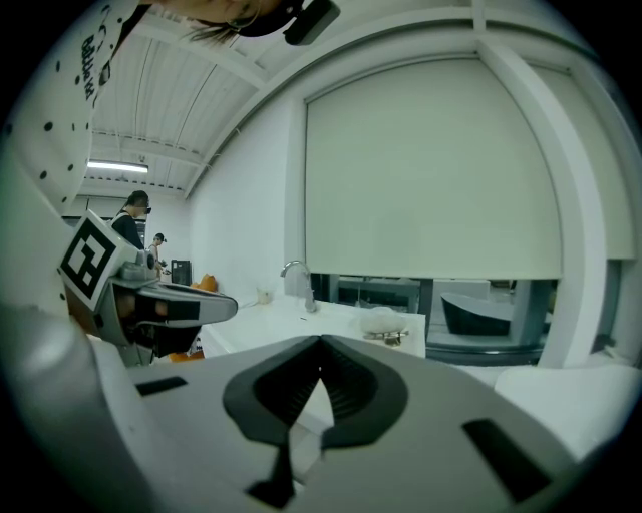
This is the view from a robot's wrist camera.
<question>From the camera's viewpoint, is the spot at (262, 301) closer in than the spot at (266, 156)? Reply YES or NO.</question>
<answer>YES</answer>
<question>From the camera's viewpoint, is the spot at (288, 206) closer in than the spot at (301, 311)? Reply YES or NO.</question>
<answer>NO</answer>
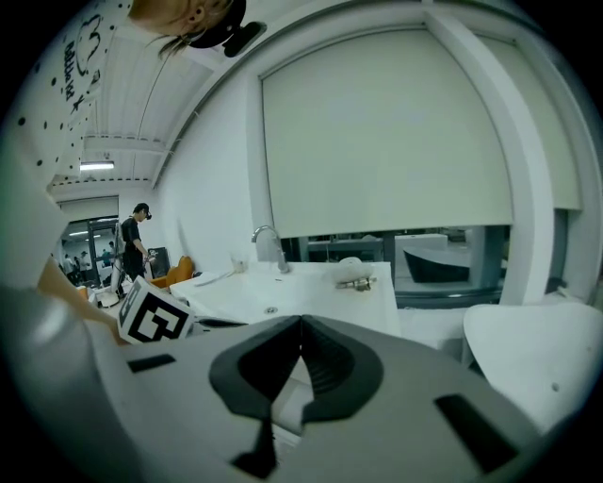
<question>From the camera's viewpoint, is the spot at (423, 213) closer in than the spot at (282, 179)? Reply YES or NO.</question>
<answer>YES</answer>
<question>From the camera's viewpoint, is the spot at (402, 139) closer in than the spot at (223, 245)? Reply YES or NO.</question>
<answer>YES</answer>
